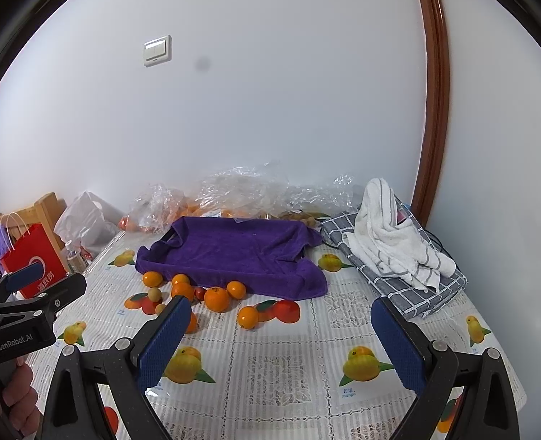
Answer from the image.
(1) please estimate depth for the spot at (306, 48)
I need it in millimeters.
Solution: 451 mm.
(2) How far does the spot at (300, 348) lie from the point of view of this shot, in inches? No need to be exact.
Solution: 11 in.
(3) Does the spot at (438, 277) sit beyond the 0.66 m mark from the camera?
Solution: No.
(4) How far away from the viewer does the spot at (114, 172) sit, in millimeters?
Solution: 637 mm.
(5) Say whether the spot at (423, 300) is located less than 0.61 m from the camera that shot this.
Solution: Yes.
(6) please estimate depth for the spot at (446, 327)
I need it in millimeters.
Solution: 259 mm.
